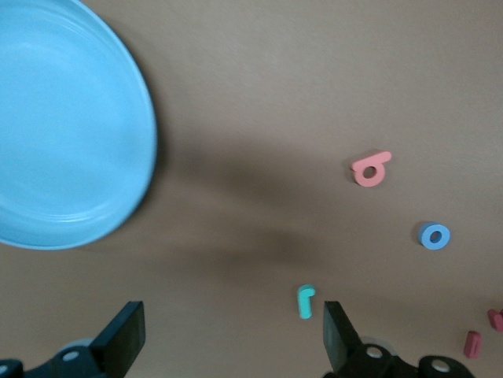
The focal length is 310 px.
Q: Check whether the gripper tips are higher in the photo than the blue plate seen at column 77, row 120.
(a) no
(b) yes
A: a
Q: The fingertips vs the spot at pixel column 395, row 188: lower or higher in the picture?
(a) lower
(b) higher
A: a
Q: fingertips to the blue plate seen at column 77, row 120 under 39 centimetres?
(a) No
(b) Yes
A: b
